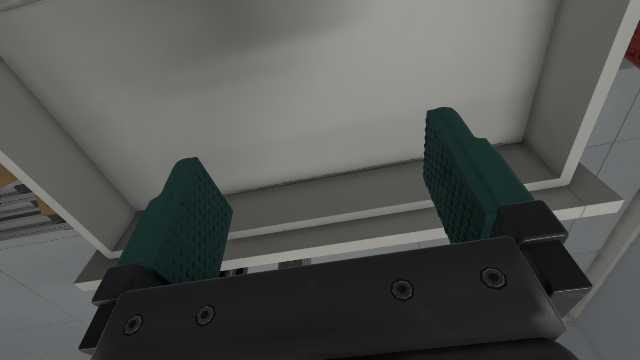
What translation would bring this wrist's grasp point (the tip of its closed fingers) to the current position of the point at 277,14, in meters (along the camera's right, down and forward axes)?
(-0.036, -0.141, 0.128)

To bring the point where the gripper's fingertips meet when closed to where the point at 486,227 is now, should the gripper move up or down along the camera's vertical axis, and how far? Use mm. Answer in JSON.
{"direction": "down", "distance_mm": 19}

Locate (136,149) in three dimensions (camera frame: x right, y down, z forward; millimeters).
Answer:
(-217, -36, 345)

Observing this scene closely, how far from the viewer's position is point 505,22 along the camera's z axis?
0.267 m

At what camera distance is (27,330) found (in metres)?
2.185

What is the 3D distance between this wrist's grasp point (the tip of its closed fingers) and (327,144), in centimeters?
21.8

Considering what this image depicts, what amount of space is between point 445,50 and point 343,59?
9.8 centimetres

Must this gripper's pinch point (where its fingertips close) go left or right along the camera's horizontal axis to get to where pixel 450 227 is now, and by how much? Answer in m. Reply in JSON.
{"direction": "right", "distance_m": 0.049}

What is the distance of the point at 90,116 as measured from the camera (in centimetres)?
31.7

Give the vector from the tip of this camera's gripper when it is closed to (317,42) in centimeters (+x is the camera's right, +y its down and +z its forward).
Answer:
(-0.1, -12.4, 14.3)

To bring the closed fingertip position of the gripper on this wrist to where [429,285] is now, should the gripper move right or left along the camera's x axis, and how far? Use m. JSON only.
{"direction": "right", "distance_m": 0.024}

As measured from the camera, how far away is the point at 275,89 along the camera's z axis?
0.302 meters

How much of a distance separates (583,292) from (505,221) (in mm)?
20

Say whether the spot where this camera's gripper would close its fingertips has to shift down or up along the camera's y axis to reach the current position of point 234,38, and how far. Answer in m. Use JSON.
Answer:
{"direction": "up", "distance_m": 0.126}

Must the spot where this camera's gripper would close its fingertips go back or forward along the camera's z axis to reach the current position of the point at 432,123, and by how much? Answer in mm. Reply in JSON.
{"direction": "back", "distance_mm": 24}

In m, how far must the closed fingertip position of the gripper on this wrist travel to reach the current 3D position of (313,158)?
0.228

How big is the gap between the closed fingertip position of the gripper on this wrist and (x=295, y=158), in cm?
22.9

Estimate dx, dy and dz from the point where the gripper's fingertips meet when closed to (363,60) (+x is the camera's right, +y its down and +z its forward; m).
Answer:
(0.044, -0.111, 0.154)

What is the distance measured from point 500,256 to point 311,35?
26.2 cm

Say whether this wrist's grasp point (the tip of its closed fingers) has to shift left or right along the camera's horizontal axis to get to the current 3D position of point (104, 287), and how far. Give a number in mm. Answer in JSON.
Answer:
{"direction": "left", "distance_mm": 59}
